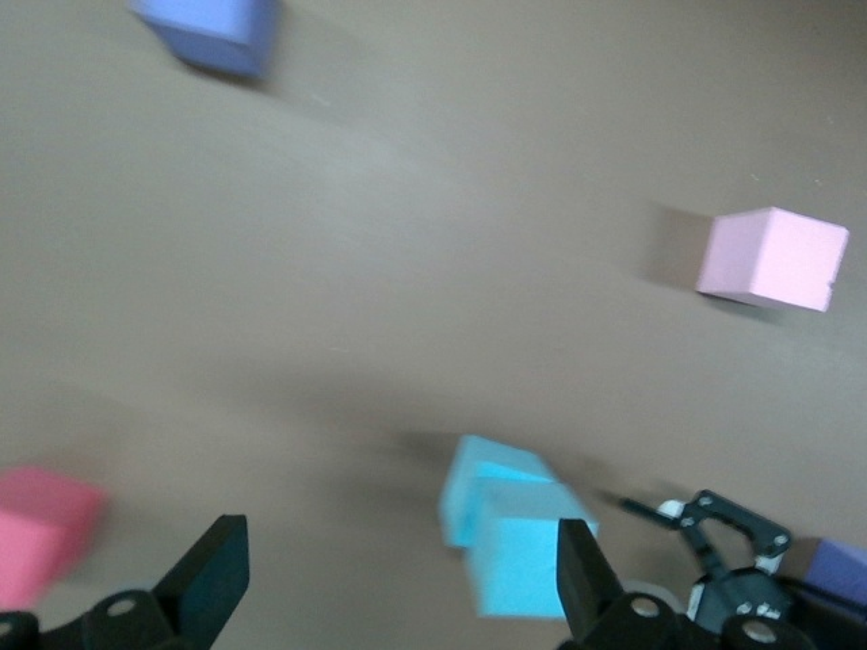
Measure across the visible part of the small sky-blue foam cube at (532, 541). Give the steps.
True size ≈ 7.9 cm
Edges: (527, 617), (536, 484)
Size in pixels = √((536 − 527)² + (617 − 484)²) = 133 px
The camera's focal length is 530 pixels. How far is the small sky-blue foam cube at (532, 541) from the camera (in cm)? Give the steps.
Distance = focal length × true size ÷ size in pixels = 530 × 7.9 ÷ 133 = 31.5 cm
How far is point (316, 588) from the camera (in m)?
0.413
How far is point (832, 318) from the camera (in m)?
0.431
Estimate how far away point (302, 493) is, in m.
0.403
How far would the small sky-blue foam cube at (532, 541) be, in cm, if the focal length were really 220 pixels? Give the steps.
Distance = focal length × true size ÷ size in pixels = 220 × 7.9 ÷ 133 = 13.1 cm
